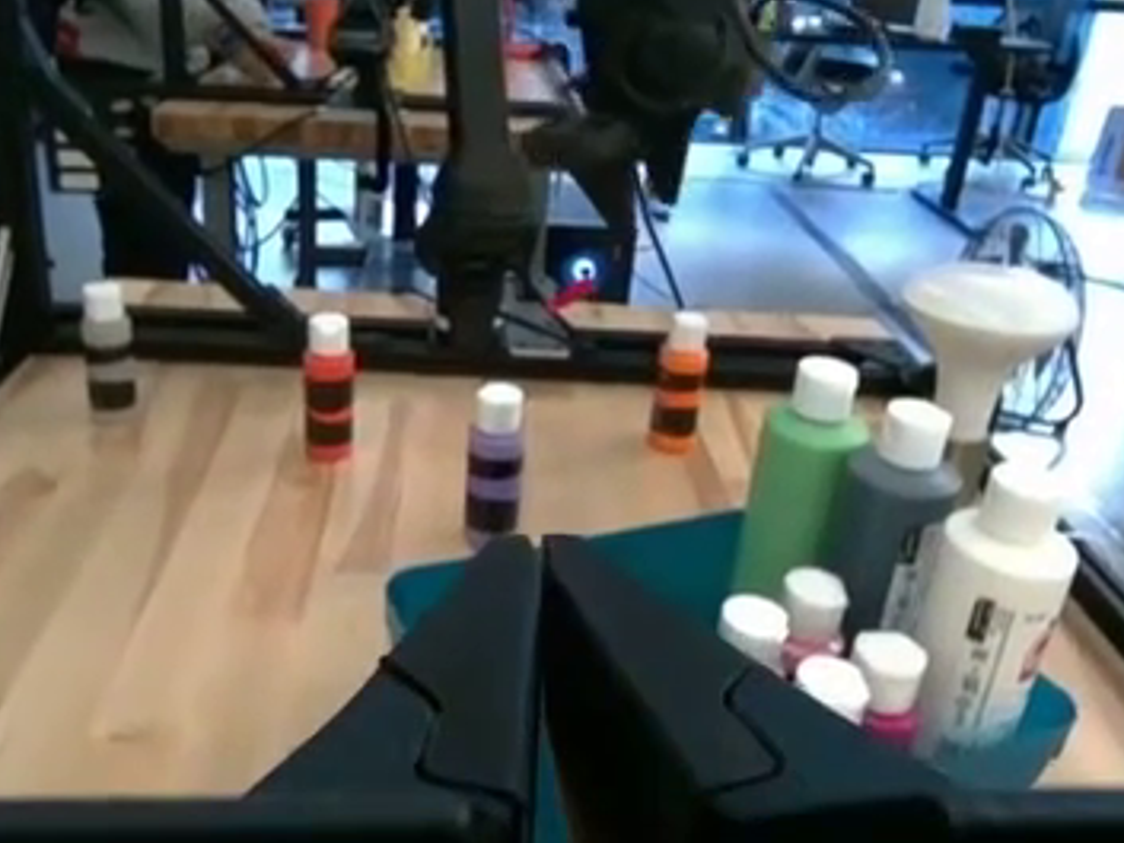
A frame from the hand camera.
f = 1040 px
Question: If a finger tracing straight across the picture must touch the tall white bottle seen at (x=1007, y=561) before the big green bottle seen at (x=816, y=434), does it start from the left or right?
Answer: right

Question: After turning the printed photo 360 degrees, which side of the tall white bottle seen at (x=1007, y=561) is the small white bottle seen at (x=753, y=615) on, right or left?
Answer: left

Question: Does the left half of the photo contain more or less of the small white bottle seen at (x=753, y=615) than the right half?
Answer: less

